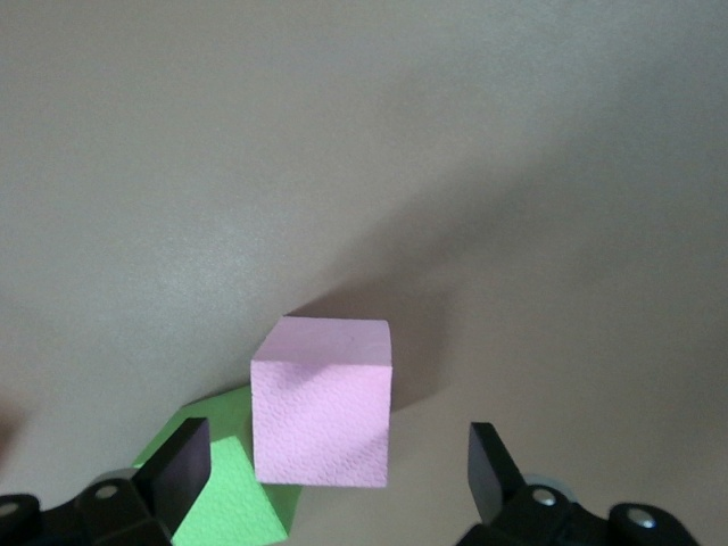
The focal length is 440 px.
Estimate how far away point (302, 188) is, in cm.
23.1
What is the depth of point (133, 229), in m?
0.24
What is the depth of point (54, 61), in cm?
22.2
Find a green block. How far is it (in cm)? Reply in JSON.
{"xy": [239, 511], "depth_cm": 20.9}
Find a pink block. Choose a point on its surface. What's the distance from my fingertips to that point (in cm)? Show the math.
Where the fingertips would meet: pixel (339, 444), depth ≈ 16.4 cm
Pink block: pixel (320, 370), depth ≈ 18.6 cm
Forward = object depth - fingertip depth = 18.6 - 16.4 = 2.2 cm
Right of the fingertips ≈ -1.0 cm
Down from the fingertips ≈ -2.3 cm
Distance = √(forward² + right² + down²) = √(2.2² + (-1.0)² + (-2.3)²) = 3.3 cm
